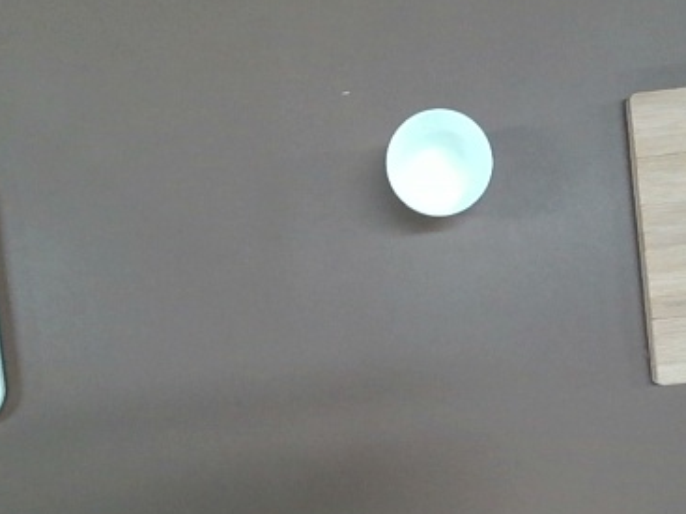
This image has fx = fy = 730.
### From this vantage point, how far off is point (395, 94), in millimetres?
Measured from the camera, point (395, 94) is 612 millimetres away.

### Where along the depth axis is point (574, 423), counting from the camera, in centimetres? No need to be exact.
Point (574, 423) lies at roughly 58 centimetres from the camera.

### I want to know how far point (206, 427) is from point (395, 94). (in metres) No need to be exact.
The distance separating point (206, 427) and point (395, 94) is roughly 0.32 metres.

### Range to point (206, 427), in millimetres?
From where the picture was taken, point (206, 427) is about 627 millimetres away.

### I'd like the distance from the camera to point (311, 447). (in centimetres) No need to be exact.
Point (311, 447) is at a depth of 61 centimetres.

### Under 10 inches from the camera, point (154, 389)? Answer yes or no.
No.

